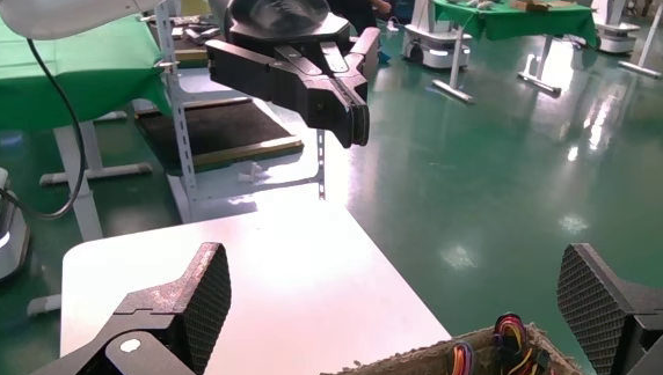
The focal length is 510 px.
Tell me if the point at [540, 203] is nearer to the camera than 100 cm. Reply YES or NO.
NO

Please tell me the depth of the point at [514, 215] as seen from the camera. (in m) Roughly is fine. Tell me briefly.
Along the camera's viewing axis, the point at [514, 215] is 2.27 m out.

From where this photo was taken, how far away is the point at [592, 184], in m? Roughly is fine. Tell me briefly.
The estimated depth of the point at [592, 184] from the camera is 2.51 m.

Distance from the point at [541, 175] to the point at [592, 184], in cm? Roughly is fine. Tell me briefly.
From the point at [592, 184] to the point at [541, 175] it is 25 cm.

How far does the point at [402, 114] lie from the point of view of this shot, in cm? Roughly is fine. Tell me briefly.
The point at [402, 114] lies at roughly 339 cm from the camera.

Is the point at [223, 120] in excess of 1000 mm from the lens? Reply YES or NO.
YES

